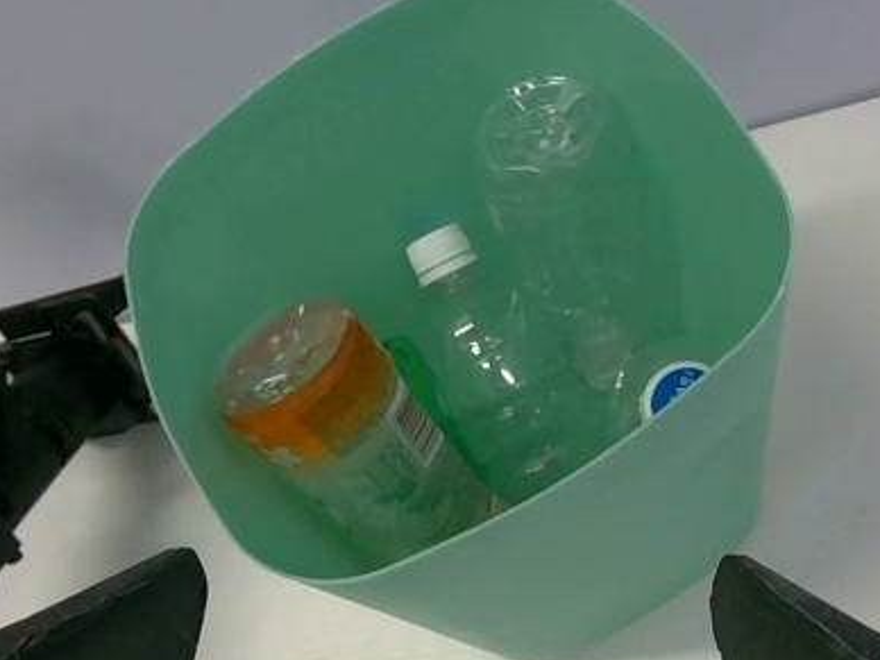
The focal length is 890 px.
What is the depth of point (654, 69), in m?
0.317
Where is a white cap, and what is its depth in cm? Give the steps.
Pixel: (438, 252)
Opposite edges: (414, 266), (467, 240)
Size in the image = √((467 − 414)² + (266 − 240)²) = 59 px
True size ≈ 2.7 cm
Depth = focal length × true size / size in the image = 890 × 2.7 / 59 = 40.7 cm
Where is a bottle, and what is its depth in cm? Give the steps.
Pixel: (309, 388)
Opposite edges: (297, 485), (406, 393)
Size in the image = √((406 − 297)² + (485 − 393)²) = 143 px
True size ≈ 5.6 cm
Depth = focal length × true size / size in the image = 890 × 5.6 / 143 = 34.9 cm
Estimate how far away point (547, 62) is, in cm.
35.1
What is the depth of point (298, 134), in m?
0.350
